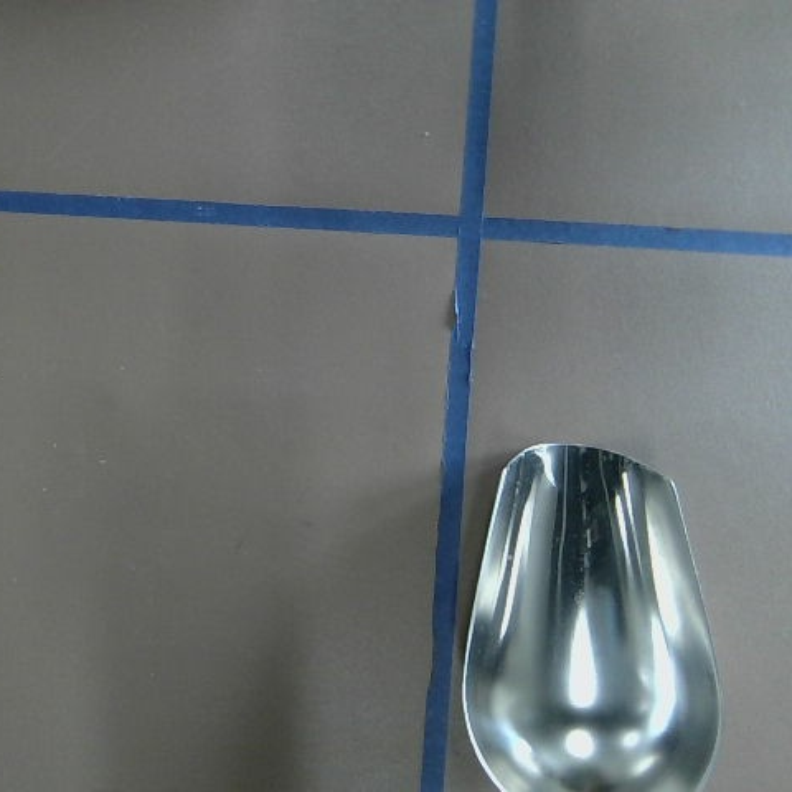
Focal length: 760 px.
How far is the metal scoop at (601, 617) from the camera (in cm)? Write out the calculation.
Physical size ≈ 9.4 cm
Opposite edges: (472, 617), (705, 617)
Size in the image = 705 - 472 = 233 px
Depth = focal length × physical size / size in the image = 760 × 9.4 / 233 = 30.7 cm
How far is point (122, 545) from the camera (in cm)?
34.7
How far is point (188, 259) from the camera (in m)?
0.351
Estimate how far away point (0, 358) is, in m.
0.355
